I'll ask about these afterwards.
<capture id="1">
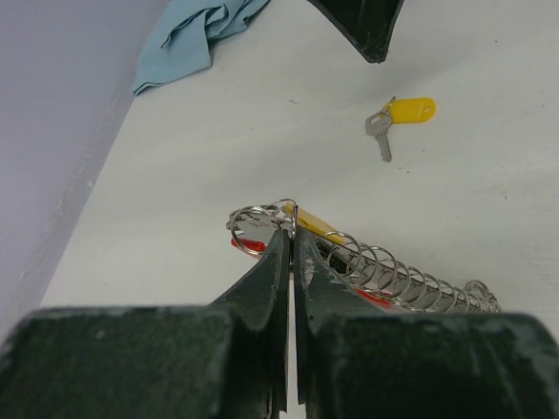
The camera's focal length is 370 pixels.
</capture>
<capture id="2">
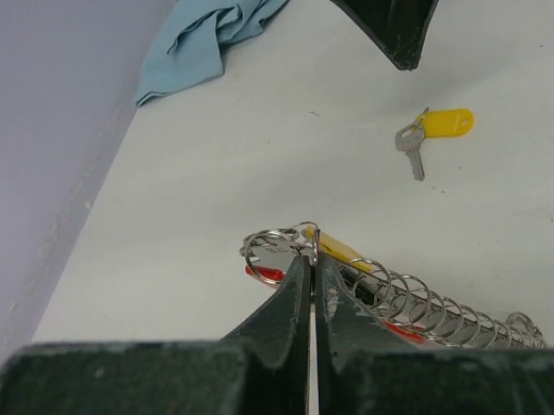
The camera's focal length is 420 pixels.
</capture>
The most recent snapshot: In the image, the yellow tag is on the right.
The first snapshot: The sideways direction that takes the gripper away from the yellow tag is left.
